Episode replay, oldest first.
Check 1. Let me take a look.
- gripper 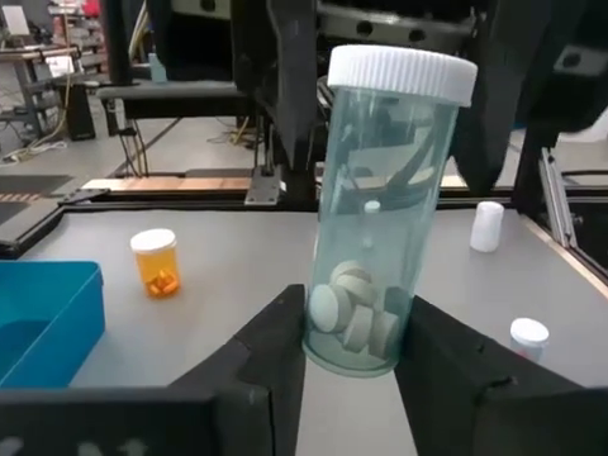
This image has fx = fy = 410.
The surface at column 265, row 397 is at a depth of 5.6 cm.
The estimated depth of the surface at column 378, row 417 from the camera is 31.2 cm.
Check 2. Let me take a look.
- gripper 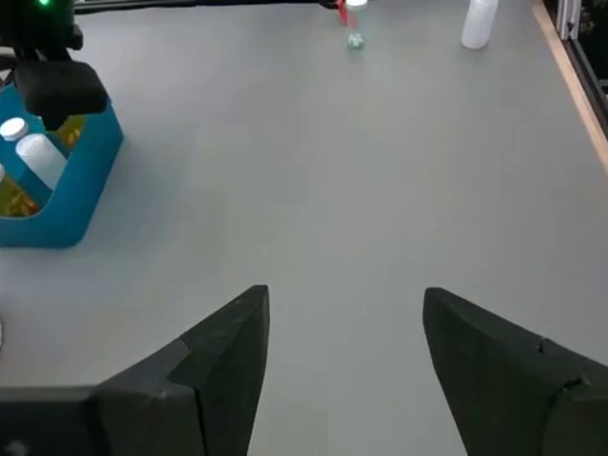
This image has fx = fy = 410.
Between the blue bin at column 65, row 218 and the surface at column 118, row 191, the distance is 7.2 cm.
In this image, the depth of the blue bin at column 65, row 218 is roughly 39.2 cm.
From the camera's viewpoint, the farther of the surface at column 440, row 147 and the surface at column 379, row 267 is the surface at column 440, row 147.
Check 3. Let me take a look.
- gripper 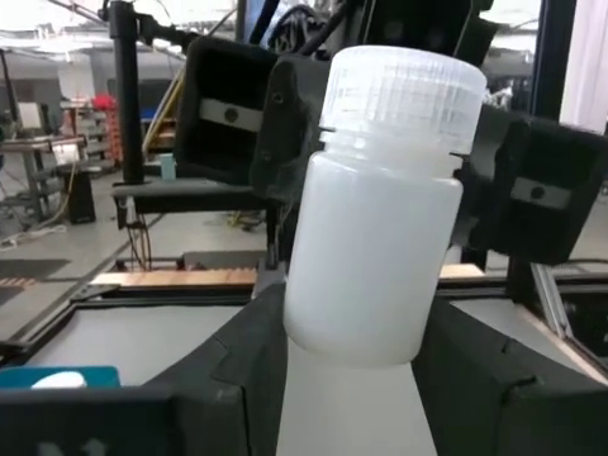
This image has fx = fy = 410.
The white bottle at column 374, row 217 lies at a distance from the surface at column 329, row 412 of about 40.8 cm.
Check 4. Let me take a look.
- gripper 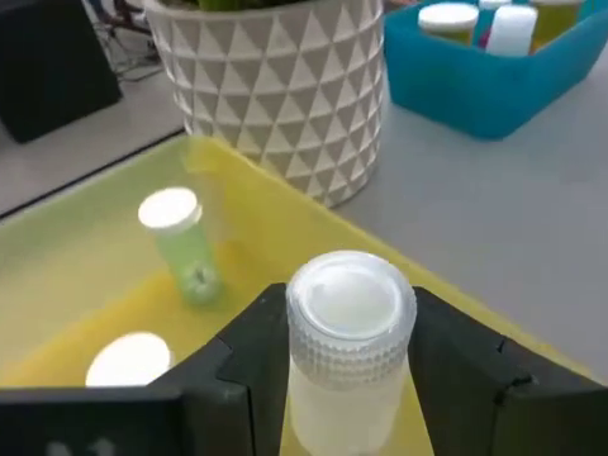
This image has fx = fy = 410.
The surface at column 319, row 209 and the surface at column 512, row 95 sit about 19.2 cm from each other.
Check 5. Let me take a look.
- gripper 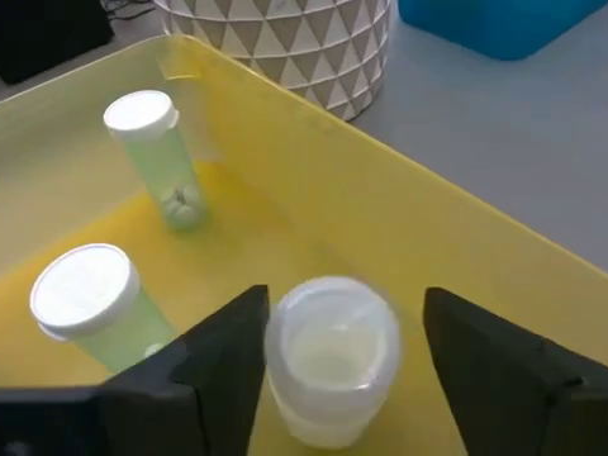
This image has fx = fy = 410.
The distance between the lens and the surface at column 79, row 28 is 208.3 cm.
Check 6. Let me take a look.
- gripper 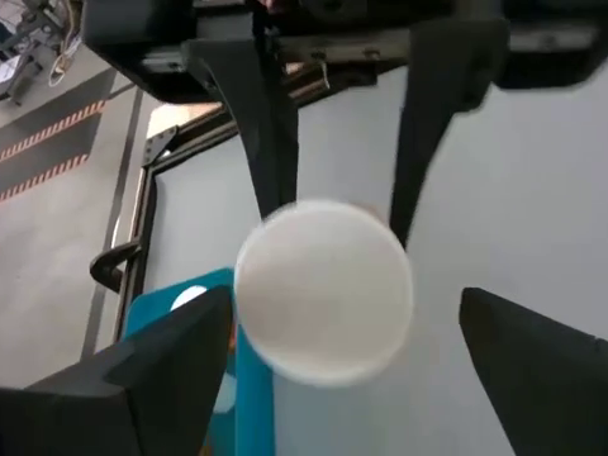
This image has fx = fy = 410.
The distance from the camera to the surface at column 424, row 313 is 33.4 cm.
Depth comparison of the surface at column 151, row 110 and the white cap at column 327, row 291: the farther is the surface at column 151, row 110.
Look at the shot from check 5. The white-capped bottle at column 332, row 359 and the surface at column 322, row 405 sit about 1.0 cm from each other.
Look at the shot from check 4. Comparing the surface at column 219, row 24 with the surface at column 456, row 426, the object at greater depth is the surface at column 219, row 24.
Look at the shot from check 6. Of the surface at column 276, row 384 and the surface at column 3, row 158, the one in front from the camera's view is the surface at column 276, row 384.
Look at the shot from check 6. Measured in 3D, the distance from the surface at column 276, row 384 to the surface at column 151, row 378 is 31.8 cm.
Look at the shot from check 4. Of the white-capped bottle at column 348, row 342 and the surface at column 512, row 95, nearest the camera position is the white-capped bottle at column 348, row 342.
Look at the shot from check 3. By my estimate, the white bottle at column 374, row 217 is 7.2 cm from the camera.
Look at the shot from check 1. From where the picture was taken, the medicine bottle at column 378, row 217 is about 8.0 cm away.
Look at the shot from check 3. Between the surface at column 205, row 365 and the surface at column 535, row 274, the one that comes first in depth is the surface at column 205, row 365.
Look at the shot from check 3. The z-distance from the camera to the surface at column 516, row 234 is 17.9 cm.
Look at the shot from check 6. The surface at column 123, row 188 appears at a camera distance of 221.6 cm.
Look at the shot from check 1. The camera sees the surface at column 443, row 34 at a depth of 15.2 cm.
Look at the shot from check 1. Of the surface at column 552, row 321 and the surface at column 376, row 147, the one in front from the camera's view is the surface at column 376, row 147.
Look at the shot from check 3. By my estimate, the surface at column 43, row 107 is 421.9 cm from the camera.
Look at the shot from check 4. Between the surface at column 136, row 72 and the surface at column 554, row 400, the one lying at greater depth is the surface at column 136, row 72.
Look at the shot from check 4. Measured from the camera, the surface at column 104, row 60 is 219.0 cm away.
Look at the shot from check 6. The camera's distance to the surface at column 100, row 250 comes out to 203.8 cm.
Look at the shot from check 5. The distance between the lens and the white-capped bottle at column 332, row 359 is 9.3 cm.
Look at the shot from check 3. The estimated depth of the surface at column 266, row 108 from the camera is 16.9 cm.
